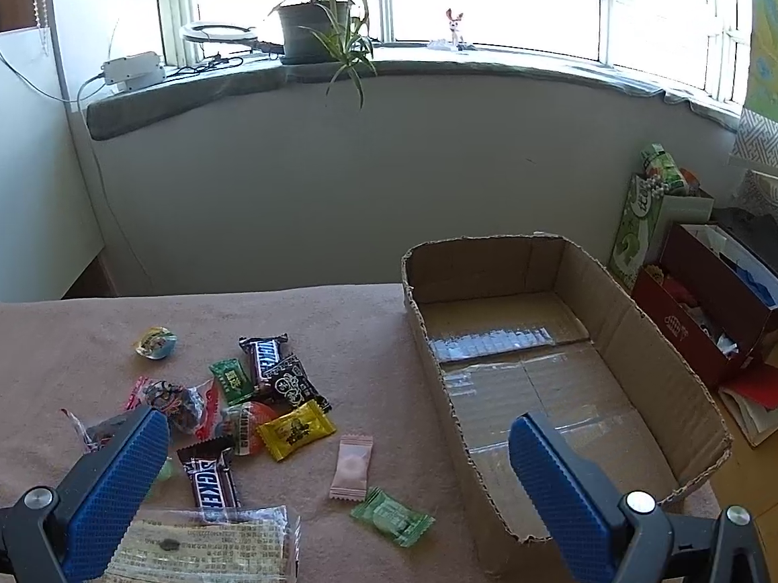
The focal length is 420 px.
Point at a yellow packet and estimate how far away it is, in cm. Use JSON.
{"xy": [301, 426], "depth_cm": 27.2}
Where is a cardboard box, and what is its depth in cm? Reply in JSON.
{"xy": [518, 323], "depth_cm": 34.4}
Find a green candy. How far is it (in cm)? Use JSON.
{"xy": [387, 514], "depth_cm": 21.7}
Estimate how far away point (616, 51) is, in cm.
115.1
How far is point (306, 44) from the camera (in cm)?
63.3
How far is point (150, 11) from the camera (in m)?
1.05
